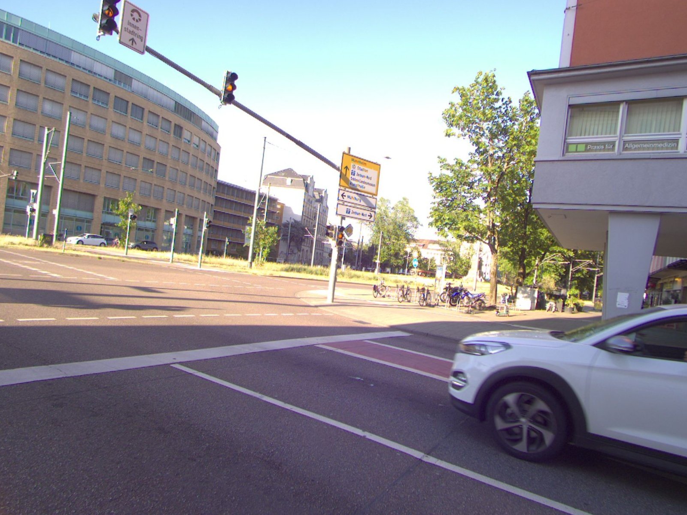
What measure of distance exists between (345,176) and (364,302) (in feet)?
20.2

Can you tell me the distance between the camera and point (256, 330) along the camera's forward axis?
8809mm

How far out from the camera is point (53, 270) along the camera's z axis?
1496 cm

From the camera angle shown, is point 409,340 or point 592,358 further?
point 409,340

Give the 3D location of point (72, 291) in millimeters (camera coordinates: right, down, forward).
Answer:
(-6666, 820, 10565)

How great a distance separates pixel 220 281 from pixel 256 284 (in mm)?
2035

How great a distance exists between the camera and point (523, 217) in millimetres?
35296

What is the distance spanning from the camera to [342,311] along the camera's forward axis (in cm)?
1531

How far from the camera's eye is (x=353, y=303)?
62.1 ft

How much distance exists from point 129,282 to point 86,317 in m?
7.35

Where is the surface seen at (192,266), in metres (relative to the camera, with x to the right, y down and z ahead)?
(-10.43, 0.61, 29.51)

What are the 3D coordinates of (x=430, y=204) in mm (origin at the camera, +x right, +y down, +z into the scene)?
(5760, -3417, 28196)

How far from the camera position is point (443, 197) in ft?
88.5

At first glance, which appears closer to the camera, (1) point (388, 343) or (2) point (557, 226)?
(1) point (388, 343)

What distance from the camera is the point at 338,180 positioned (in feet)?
54.5

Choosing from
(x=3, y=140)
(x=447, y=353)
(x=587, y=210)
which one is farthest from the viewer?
(x=3, y=140)

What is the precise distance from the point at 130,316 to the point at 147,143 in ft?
220

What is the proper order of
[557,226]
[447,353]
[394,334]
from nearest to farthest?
1. [447,353]
2. [394,334]
3. [557,226]

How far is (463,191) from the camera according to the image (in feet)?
83.7

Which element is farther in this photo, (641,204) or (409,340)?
(641,204)

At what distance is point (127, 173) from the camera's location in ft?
211

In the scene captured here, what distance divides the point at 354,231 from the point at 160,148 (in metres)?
61.9

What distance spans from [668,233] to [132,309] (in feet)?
56.4
